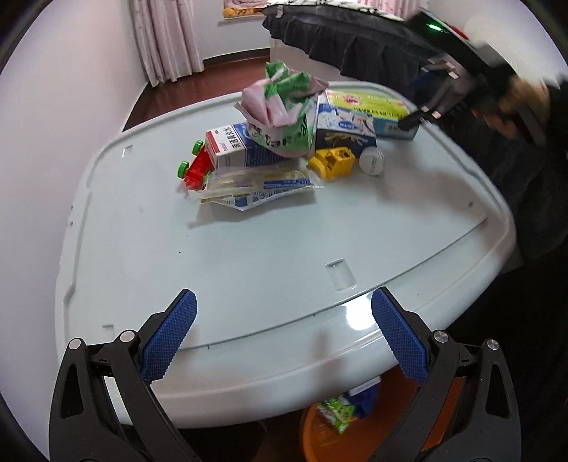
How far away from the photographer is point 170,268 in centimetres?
17.4

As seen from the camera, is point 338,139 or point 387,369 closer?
point 387,369

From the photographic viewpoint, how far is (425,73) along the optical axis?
0.18m

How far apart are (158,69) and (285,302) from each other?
1952 millimetres

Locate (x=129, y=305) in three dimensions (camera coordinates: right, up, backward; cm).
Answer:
(-14.3, -6.7, -15.3)

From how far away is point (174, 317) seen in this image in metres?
0.08

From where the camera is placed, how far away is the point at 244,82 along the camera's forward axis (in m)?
1.34

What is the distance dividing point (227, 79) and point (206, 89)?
212mm

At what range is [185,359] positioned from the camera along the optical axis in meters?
0.14

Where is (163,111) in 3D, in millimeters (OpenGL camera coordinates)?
(-853, 827, -1171)

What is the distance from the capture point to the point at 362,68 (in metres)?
0.44

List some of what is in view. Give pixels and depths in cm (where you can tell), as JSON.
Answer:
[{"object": "lime-green box", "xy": [369, 108], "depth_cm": 26.3}, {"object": "orange bin", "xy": [319, 437]}, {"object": "white cap", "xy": [371, 161], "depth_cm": 22.3}, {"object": "clear wrapper", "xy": [255, 186]}, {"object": "blue-white carton", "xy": [230, 145], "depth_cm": 19.9}, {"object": "white plastic lid", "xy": [248, 248], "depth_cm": 18.7}]

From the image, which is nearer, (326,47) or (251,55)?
(326,47)

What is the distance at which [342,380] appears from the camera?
0.418 feet

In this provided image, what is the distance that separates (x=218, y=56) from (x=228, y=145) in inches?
77.08

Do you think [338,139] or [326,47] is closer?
[338,139]

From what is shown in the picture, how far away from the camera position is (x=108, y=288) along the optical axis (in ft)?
0.52

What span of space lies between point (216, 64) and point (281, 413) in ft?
7.20
